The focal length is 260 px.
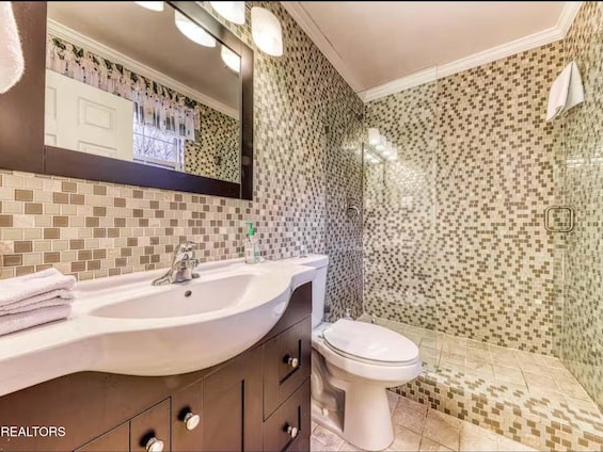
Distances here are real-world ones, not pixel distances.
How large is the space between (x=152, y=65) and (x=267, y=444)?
1.26m

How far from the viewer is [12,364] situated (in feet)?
1.16

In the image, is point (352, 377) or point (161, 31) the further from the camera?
point (352, 377)

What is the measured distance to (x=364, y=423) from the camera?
4.00 feet

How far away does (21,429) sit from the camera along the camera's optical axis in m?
0.41

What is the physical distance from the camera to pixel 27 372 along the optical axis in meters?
0.37

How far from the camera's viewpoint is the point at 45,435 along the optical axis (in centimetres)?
42

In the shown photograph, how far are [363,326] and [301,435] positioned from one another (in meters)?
0.61

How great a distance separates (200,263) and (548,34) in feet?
3.76

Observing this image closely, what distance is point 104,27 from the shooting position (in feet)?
2.20

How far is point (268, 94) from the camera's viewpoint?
1.21 m

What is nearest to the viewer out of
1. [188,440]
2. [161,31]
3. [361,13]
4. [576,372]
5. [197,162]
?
[361,13]

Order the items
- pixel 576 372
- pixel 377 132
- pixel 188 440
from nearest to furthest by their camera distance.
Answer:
pixel 188 440 → pixel 576 372 → pixel 377 132

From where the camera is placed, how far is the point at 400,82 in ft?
3.27

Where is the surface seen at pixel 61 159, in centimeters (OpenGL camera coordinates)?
(-61, 17, -69)

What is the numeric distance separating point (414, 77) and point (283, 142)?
2.14 feet

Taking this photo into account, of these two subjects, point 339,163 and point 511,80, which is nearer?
point 511,80

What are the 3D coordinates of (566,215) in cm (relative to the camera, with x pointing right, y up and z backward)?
(127, 5, -118)

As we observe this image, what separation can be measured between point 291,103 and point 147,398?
124 centimetres

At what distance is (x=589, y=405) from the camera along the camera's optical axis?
1128mm

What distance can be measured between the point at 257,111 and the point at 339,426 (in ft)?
5.34

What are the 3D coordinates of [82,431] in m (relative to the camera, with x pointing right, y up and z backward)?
(-0.37, -0.35, -0.45)

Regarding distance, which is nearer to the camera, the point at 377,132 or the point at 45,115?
the point at 45,115
